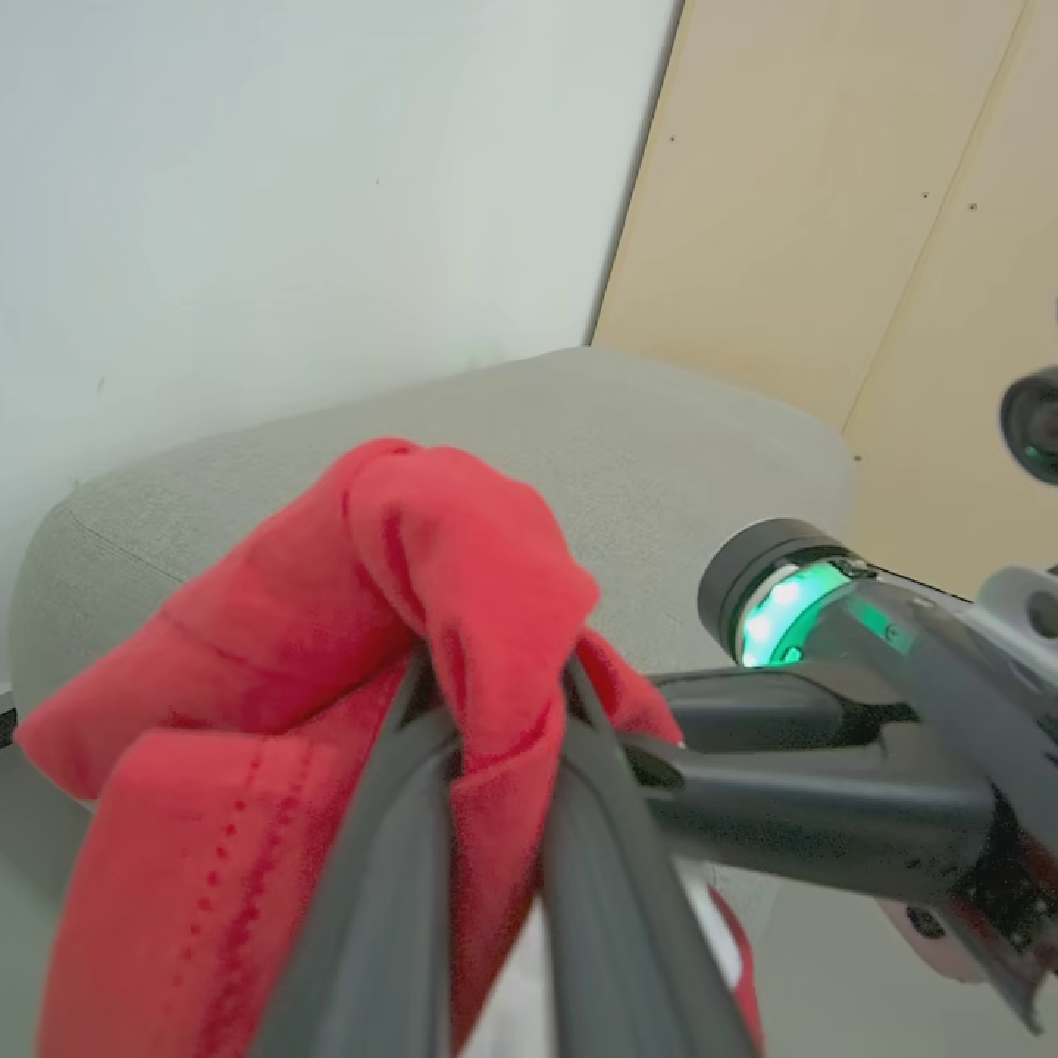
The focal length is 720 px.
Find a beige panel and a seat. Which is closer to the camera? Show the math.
Beige panel: at (927, 221), depth ≈ 127.4 cm
Seat: at (648, 441), depth ≈ 75.5 cm
Depths: 75.5 < 127.4
Answer: seat
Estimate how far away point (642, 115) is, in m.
1.515
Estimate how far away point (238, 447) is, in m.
0.589
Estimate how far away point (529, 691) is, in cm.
8.0
